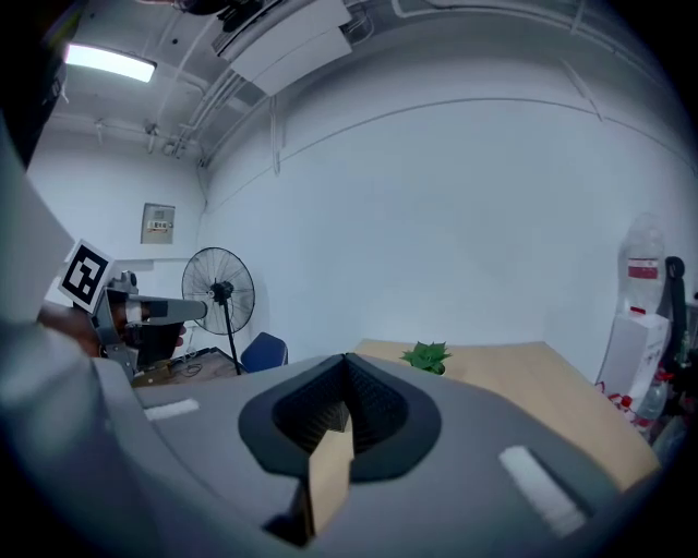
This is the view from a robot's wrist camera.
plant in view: true
